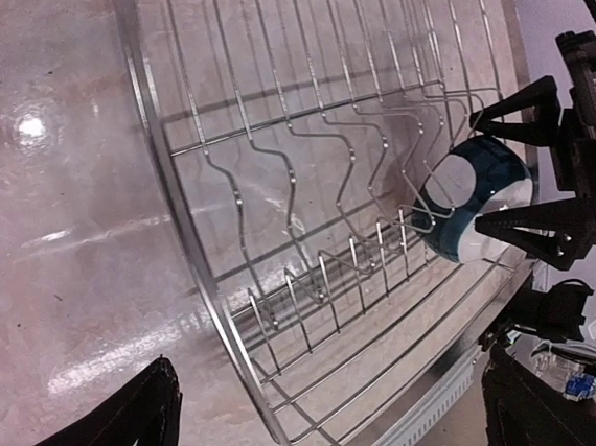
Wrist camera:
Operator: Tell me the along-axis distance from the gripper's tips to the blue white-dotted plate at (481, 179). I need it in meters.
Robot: 0.171 m forward.
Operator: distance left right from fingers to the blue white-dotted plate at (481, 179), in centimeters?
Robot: Around 11.4 cm right.
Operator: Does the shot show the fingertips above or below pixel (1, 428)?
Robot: The fingertips appear above pixel (1, 428) in the shot.
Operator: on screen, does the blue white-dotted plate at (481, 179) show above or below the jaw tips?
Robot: The blue white-dotted plate at (481, 179) appears above the jaw tips in the picture.
